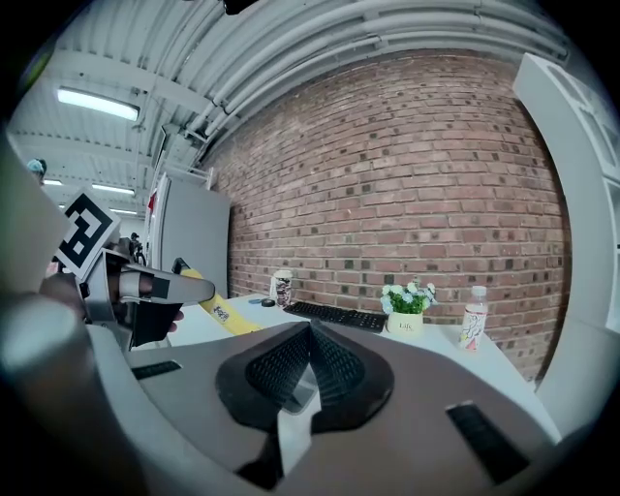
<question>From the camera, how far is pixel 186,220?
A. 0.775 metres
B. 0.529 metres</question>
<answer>A</answer>
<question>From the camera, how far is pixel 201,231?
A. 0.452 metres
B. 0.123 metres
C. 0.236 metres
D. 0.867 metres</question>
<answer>D</answer>
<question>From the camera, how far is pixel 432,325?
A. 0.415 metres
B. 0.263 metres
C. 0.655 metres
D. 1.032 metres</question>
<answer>A</answer>
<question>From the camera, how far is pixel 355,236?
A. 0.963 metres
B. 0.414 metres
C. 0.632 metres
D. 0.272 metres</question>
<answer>C</answer>
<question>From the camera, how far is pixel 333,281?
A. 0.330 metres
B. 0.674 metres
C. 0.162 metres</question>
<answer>B</answer>
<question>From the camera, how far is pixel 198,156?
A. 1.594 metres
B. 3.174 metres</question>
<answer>A</answer>
